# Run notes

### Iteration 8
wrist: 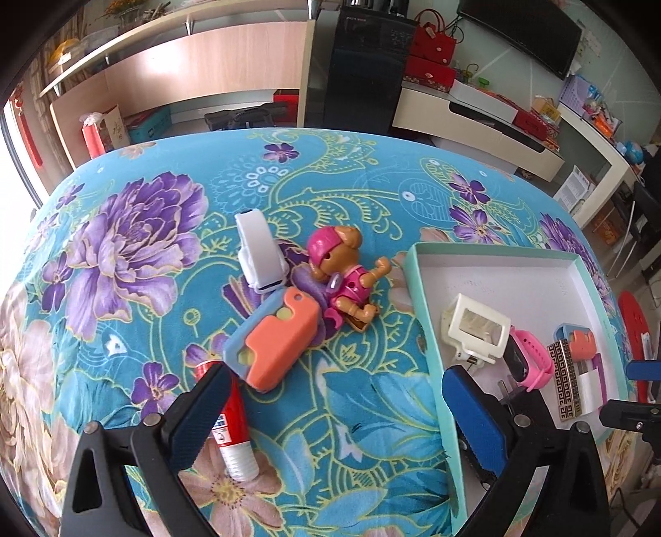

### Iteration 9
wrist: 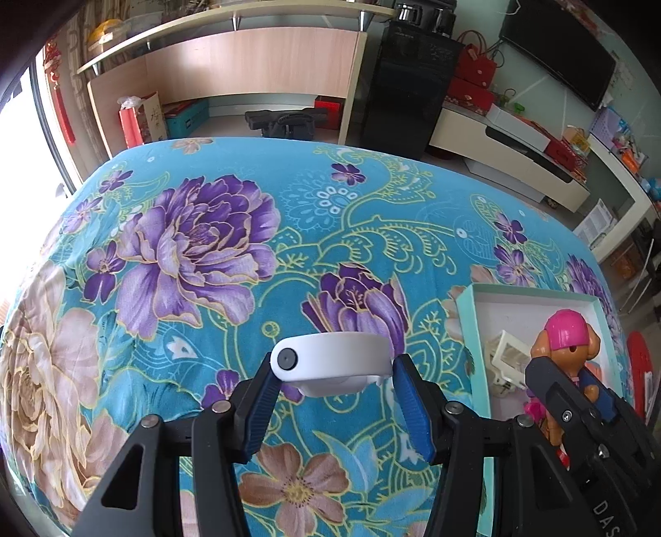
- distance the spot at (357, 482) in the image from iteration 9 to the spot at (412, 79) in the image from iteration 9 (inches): 50
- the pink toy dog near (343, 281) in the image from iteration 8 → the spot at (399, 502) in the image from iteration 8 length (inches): 6
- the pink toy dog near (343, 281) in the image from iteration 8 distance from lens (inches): 7
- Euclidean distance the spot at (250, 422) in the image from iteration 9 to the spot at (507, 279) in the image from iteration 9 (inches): 12
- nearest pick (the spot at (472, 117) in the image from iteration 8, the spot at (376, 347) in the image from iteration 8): spot at (376, 347) in the image from iteration 8
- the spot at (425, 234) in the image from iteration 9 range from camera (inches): 11
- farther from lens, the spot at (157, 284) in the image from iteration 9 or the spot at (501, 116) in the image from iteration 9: spot at (501, 116) in the image from iteration 9
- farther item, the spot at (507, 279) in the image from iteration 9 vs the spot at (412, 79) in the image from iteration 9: spot at (412, 79) in the image from iteration 9
